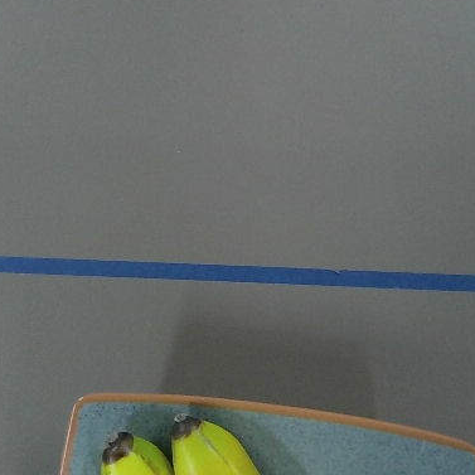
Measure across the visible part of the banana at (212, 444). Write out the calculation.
Physical size ~ 3.5 cm
Edges: (171, 444), (241, 444)
Size in pixels = 241 - 171 = 70 px
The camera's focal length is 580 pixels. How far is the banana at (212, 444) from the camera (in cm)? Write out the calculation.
Distance = focal length * physical size / size in pixels = 580 * 3.5 / 70 = 29.0 cm
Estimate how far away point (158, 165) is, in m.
0.377
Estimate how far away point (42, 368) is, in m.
0.363
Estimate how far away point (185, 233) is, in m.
0.371
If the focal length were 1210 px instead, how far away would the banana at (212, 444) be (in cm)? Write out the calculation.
Distance = focal length * physical size / size in pixels = 1210 * 3.5 / 70 = 60.5 cm
